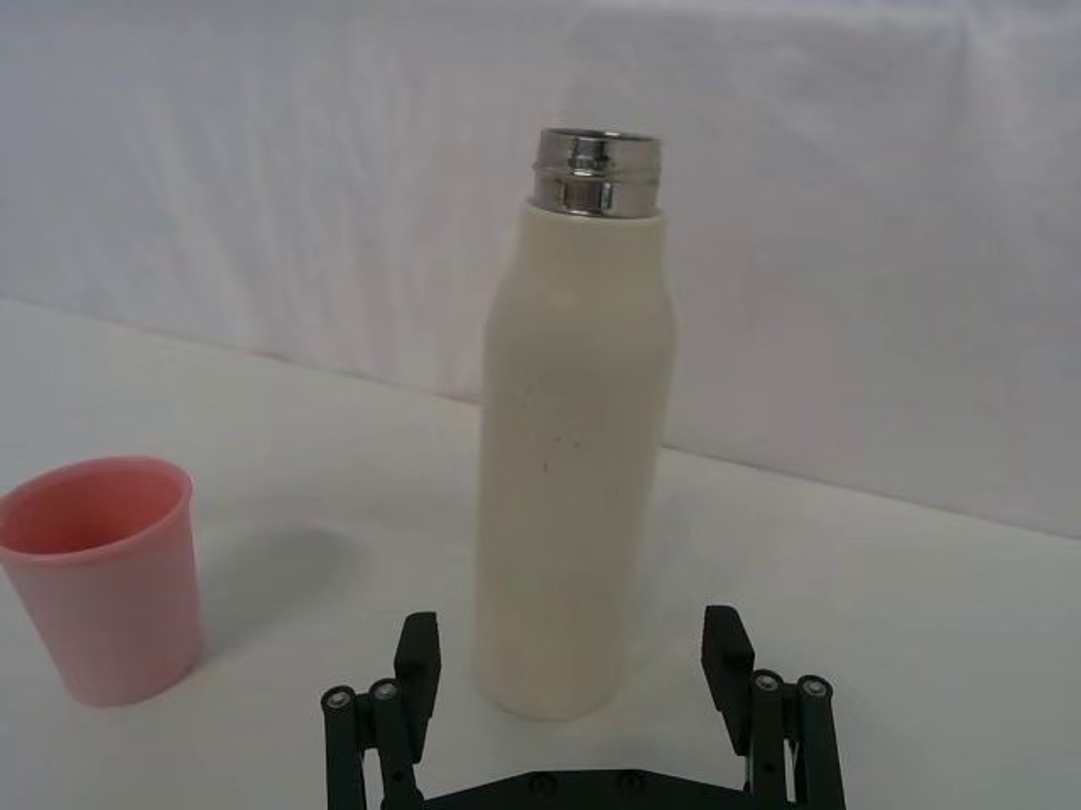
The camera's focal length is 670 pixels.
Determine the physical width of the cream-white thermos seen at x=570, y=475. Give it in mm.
About 64 millimeters across.

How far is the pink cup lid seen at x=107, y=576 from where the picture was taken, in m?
Approximately 0.236 meters.

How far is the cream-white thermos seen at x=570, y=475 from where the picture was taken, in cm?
Maybe 22.3 centimeters.

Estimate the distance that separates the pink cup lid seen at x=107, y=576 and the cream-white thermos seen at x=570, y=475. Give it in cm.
My estimate is 17.0 centimeters.

